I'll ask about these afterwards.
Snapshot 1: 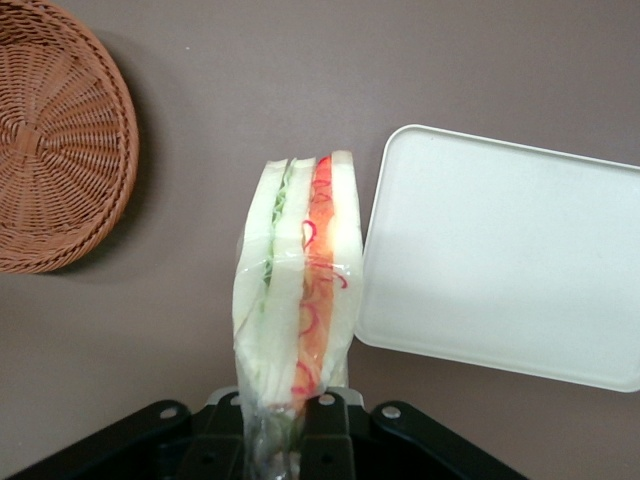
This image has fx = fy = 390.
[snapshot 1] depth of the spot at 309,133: 44.9 cm
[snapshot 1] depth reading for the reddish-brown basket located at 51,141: 44.3 cm
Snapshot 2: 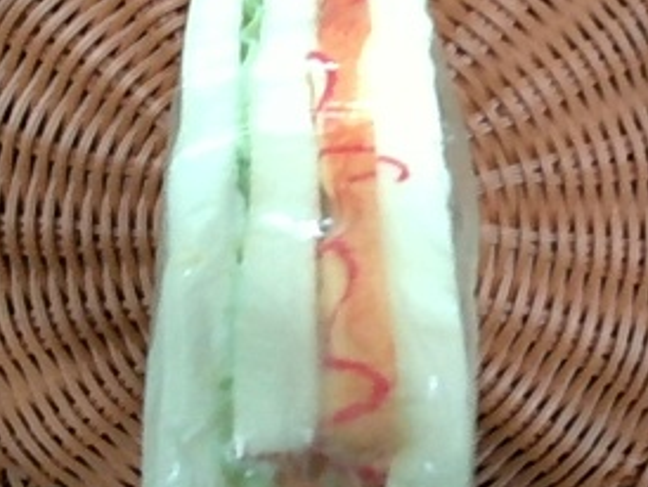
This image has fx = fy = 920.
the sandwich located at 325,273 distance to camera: 14.9 cm
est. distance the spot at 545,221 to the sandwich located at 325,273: 10.3 cm
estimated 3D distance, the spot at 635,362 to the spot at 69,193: 15.6 cm
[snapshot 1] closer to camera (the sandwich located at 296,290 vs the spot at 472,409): the sandwich located at 296,290
